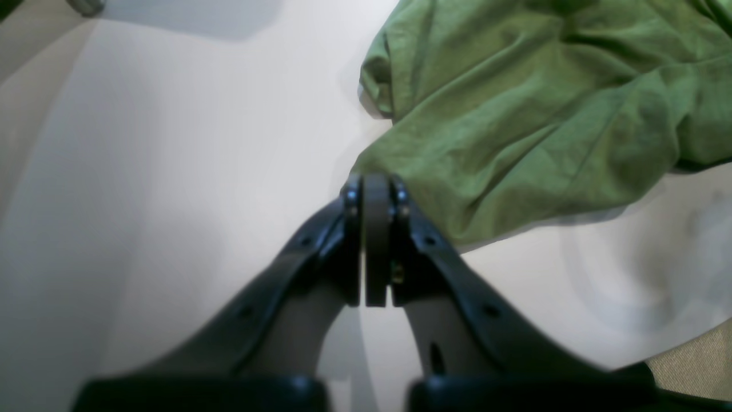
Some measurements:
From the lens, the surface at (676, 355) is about 18 cm away.
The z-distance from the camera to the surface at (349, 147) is 23 cm.
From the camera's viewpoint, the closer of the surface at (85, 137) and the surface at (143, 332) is the surface at (143, 332).
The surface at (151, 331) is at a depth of 21 cm.
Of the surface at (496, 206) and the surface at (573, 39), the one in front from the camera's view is the surface at (496, 206).
